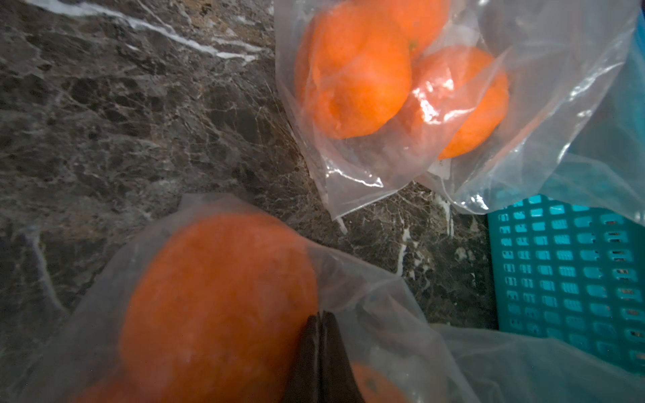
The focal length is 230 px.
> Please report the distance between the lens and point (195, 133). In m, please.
0.136
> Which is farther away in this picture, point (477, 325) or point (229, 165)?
point (477, 325)
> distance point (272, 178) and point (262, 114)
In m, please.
0.043
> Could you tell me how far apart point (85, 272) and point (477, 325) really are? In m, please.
0.278
